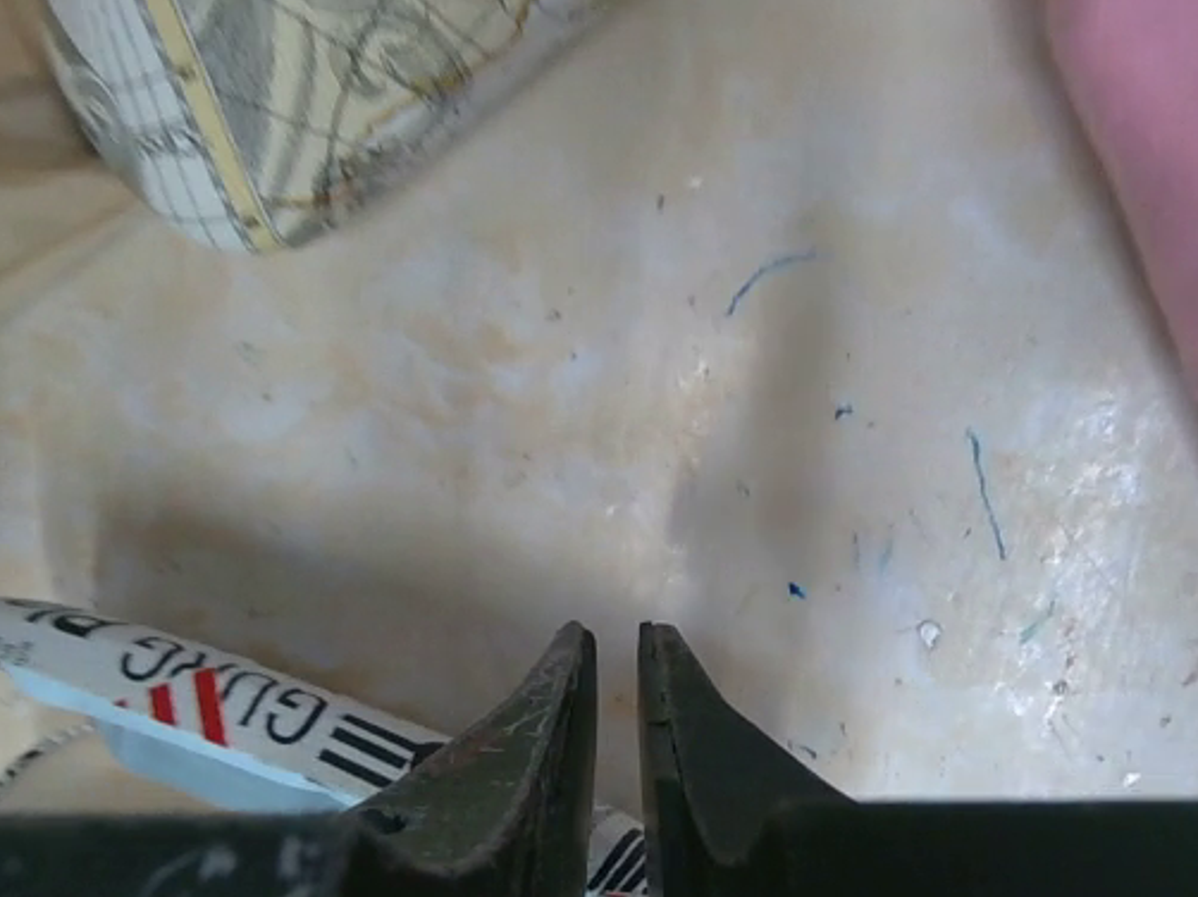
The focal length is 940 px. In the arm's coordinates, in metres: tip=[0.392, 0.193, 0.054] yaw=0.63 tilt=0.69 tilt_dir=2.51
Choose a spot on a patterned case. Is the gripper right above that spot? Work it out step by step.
Patterned case: at (266, 77)
Going straight down, the gripper lands at: (669, 575)
Gap right in the image ≈ -0.056 m
Gap up in the image ≈ 0.086 m
Image right, in the arm's axes = (cos(yaw), sin(yaw)) = (cos(0.63), sin(0.63)) = (0.808, 0.589)
Image up, in the arm's axes = (-sin(yaw), cos(yaw)) = (-0.589, 0.808)
Move = gap right × image right + gap up × image up = -0.056 × (0.808, 0.589) + 0.086 × (-0.589, 0.808) = (-0.096, 0.037) m
Goal = tip + move = (0.392, 0.193) + (-0.096, 0.037) = (0.296, 0.230) m
Distance to move = √((-0.096)² + 0.037²) = 0.103 m
Lined up (within 0.02 m)? 0.103 ≥ 0.02, so no
